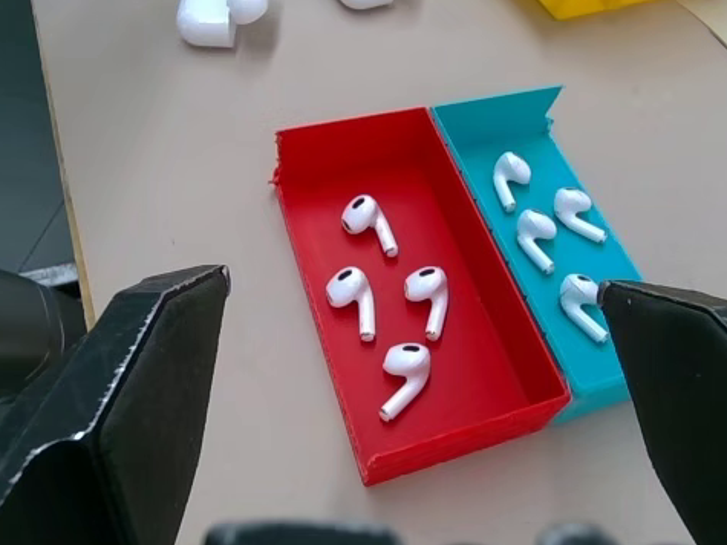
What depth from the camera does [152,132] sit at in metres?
0.312

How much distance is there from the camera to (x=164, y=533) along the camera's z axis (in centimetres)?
7.1

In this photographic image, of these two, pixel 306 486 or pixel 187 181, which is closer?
pixel 306 486

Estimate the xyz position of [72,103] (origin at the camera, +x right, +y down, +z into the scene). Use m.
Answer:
(-0.155, -0.090, 0.321)

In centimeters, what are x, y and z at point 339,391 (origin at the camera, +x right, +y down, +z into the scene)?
(-0.9, 4.5, 23.1)

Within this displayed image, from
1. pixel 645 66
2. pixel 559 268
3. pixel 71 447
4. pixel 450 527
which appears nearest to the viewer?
pixel 71 447

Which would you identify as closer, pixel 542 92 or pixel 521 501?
pixel 521 501

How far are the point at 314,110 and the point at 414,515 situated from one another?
209 millimetres

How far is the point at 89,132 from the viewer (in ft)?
1.015

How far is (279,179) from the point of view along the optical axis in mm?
278

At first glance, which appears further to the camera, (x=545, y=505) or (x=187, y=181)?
(x=187, y=181)

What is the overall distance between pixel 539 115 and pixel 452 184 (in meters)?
0.075

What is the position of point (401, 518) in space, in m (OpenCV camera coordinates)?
(0.013, 0.086, 0.213)

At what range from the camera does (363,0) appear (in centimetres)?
35.5

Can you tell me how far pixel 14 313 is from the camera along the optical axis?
42.9cm

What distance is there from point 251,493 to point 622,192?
0.736 feet

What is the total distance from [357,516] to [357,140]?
0.158 m

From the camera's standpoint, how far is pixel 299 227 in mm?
276

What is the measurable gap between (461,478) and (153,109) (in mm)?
241

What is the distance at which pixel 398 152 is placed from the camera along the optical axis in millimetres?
288

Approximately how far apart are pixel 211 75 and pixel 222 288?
0.886ft

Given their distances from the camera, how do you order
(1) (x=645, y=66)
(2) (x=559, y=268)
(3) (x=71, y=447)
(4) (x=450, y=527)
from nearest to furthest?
(3) (x=71, y=447)
(4) (x=450, y=527)
(2) (x=559, y=268)
(1) (x=645, y=66)

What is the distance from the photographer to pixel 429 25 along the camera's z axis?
364 millimetres
